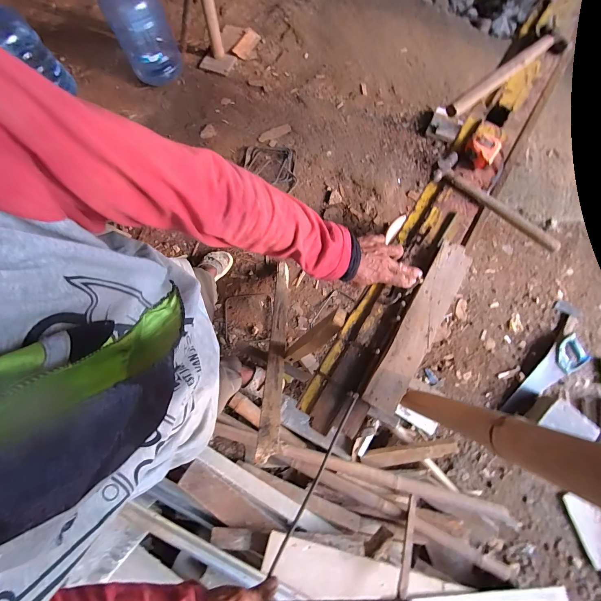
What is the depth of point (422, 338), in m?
0.515
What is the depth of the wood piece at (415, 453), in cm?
114.1
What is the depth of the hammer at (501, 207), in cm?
57.2
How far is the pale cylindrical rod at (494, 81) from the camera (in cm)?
63.5
